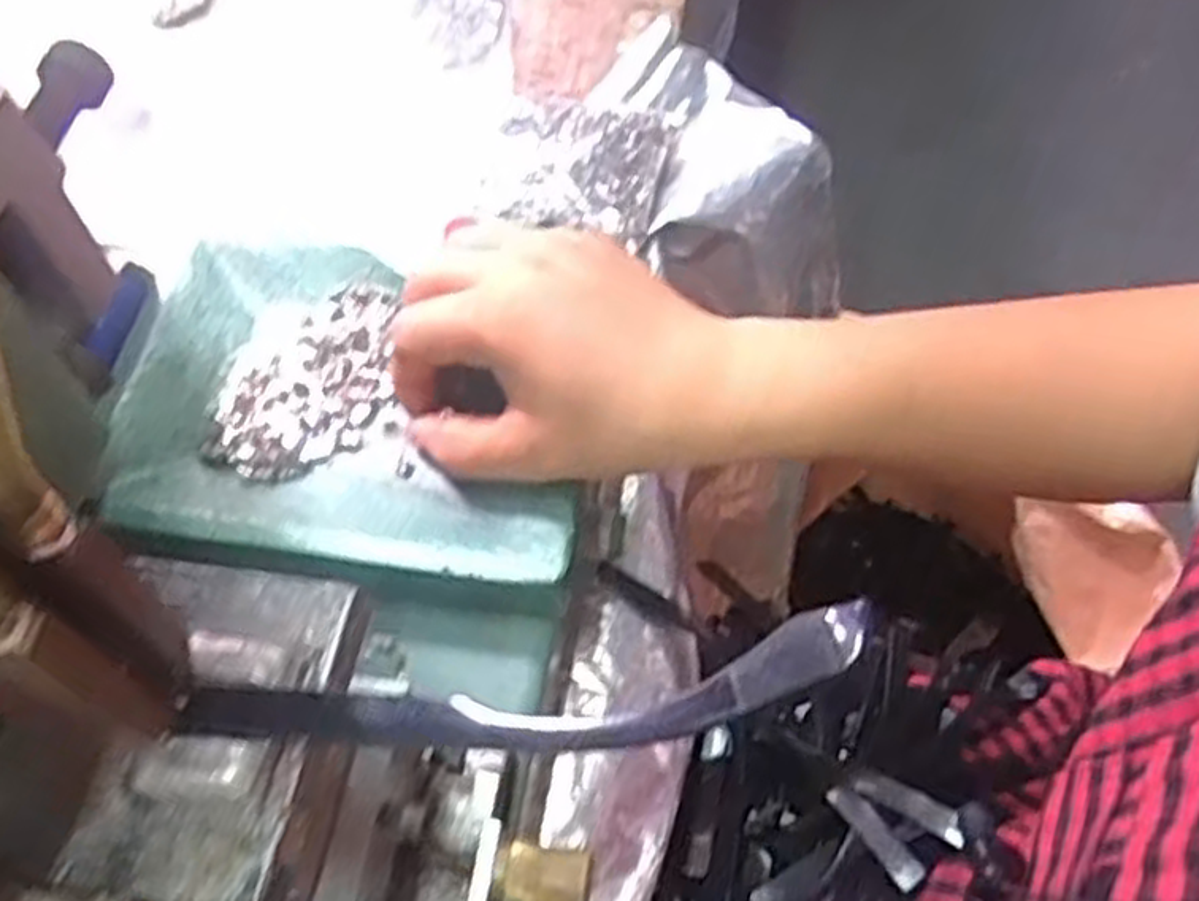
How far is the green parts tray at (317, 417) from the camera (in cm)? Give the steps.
Edges: (103, 492), (579, 492)
True size ≈ 19.8 cm
Size in pixels = 579 - 103 = 476 px
Focal length ≈ 1080 px
Depth = focal length × true size / size in pixels = 1080 × 19.8 / 476 = 44.9 cm
